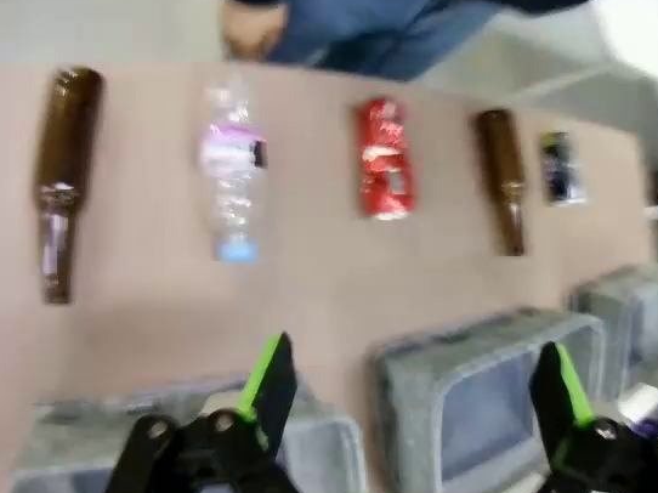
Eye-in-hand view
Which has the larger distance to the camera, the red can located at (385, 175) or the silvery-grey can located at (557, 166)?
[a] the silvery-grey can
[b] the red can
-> [a]
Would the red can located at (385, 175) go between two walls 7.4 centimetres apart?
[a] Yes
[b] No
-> [a]
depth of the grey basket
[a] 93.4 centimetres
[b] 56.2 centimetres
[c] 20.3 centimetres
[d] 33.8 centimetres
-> [b]
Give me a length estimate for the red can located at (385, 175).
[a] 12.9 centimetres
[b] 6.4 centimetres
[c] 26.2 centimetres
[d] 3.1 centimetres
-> [a]
